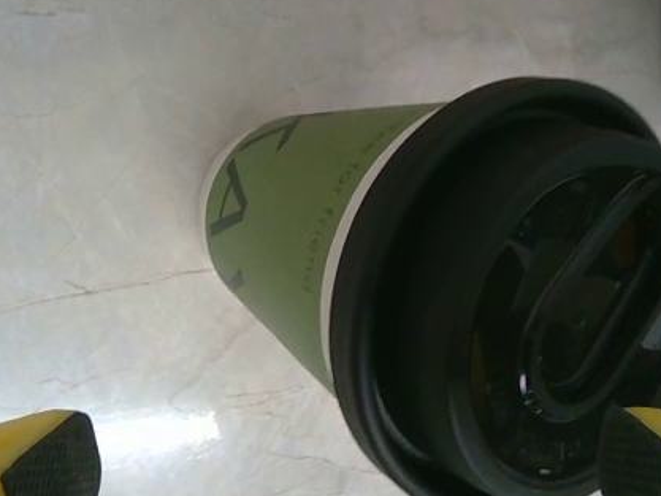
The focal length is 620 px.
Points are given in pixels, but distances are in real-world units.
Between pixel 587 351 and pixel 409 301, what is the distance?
4.1cm

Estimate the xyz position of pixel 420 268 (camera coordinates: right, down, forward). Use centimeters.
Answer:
(1.5, 0.3, 10.5)

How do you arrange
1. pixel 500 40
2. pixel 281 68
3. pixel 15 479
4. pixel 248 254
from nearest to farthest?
pixel 15 479 → pixel 248 254 → pixel 281 68 → pixel 500 40

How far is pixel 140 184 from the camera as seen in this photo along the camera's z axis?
0.622 feet

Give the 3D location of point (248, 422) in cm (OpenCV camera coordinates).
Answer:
(-3.0, 6.3, 23.1)

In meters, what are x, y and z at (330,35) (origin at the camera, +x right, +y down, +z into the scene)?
(0.000, -0.074, 0.213)

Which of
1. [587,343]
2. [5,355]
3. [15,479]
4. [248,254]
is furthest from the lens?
[5,355]

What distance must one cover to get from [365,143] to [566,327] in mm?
53

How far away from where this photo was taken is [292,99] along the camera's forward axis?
210 millimetres

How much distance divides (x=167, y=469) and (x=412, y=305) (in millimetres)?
148

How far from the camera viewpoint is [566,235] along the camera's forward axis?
4.26 inches

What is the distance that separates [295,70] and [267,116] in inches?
0.74

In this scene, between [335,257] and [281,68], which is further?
[281,68]

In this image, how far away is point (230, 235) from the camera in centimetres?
17.4

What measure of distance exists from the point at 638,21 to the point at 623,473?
288mm

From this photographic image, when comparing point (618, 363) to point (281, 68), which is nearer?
point (618, 363)

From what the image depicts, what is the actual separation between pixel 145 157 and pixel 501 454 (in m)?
0.132

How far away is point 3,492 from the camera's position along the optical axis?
0.072m

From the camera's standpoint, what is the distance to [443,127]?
4.28 inches

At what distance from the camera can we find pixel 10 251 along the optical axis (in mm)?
174

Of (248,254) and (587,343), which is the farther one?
(248,254)

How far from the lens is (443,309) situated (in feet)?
0.327

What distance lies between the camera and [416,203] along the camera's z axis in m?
0.108
